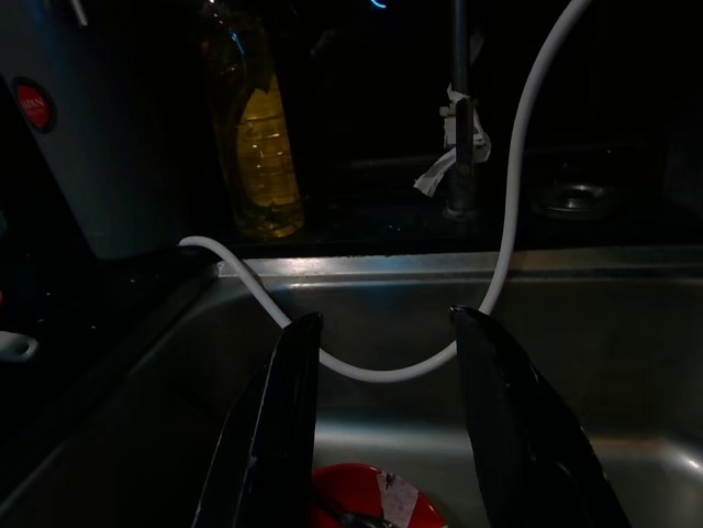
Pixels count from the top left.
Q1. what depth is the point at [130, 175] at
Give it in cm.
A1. 43 cm from the camera.

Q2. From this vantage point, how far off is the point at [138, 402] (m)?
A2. 0.34 m.

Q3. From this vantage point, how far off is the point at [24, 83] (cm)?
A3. It's 38 cm away.

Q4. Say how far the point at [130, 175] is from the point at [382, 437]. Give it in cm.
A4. About 36 cm, straight-line.

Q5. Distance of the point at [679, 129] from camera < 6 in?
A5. No.

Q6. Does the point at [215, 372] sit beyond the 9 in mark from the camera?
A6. Yes.

